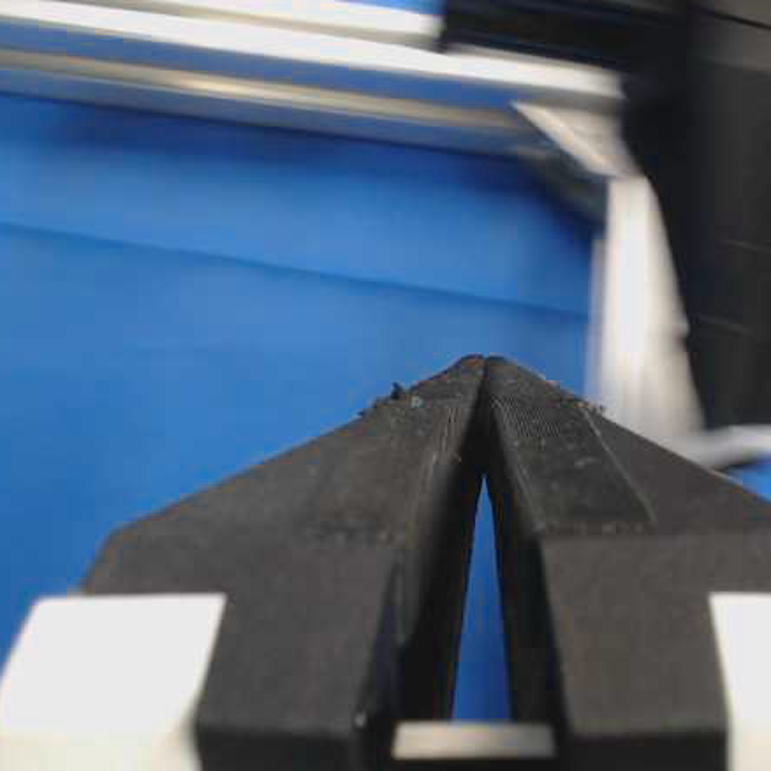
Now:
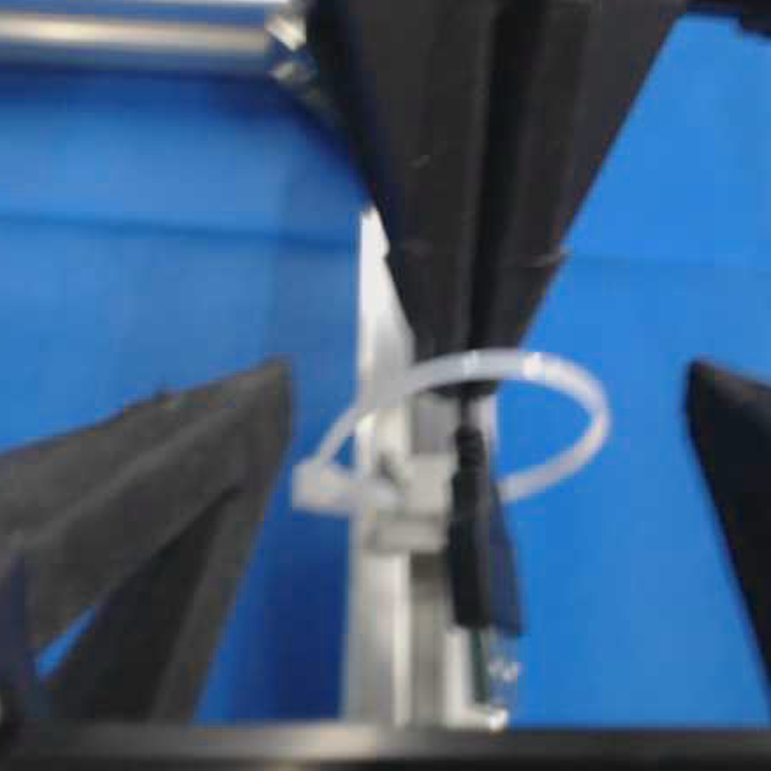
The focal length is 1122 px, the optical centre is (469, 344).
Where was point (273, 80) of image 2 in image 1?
[516, 158]
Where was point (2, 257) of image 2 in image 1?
[267, 303]
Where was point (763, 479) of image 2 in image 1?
on the gripper
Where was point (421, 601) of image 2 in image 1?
hidden
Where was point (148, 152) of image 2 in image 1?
[398, 217]
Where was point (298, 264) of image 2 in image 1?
[535, 332]
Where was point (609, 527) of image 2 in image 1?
out of view
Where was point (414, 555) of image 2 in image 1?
hidden
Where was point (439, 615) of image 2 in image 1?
hidden
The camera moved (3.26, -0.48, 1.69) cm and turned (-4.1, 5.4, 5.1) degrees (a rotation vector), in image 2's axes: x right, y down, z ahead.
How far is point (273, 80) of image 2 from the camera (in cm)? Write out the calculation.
In image 1: (516, 158)
Lens distortion: small
With the camera's turn undone = (516, 158) rotated by (4.1, -5.4, -5.1) degrees = (390, 75)
Disparity in x = 390 - 273 = 117 px
Pixels from centre = 390 - 469 = -79 px
Depth = (focal length * move right - pixels from centre * move ahead) / disparity = (1122 * 3.26 - (-79) * 1.69) / 117 = (3657.72 - (-133.51)) / 117 = 3791.23 / 117 = 32.4 cm
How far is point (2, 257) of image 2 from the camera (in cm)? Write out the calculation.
In image 1: (267, 303)
Lens distortion: small
With the camera's turn undone = (267, 303) rotated by (4.1, -5.4, -5.1) degrees = (148, 244)
Disparity in x = 148 - 2 = 146 px
Pixels from centre = 148 - 469 = -321 px
Depth = (focal length * move right - pixels from centre * move ahead) / disparity = (1122 * 3.26 - (-321) * 1.69) / 146 = (3657.72 - (-542.49)) / 146 = 4200.21 / 146 = 28.8 cm
